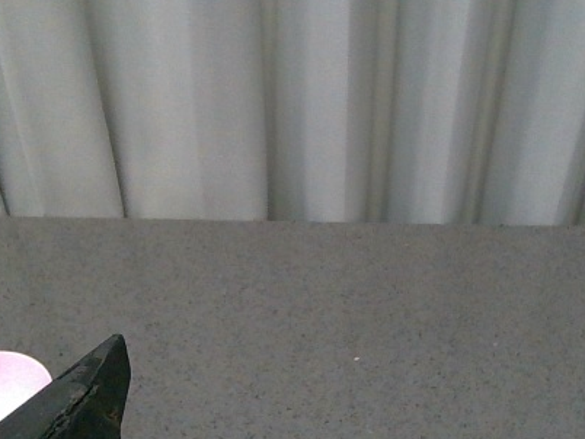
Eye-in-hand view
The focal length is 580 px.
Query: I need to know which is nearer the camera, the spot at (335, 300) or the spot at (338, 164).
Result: The spot at (335, 300)
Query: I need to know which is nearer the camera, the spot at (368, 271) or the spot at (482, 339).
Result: The spot at (482, 339)
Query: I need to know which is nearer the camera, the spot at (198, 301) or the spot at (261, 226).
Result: The spot at (198, 301)
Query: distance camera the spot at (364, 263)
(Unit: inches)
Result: About 24.7 inches
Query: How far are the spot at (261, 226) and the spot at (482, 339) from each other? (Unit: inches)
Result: About 11.6 inches
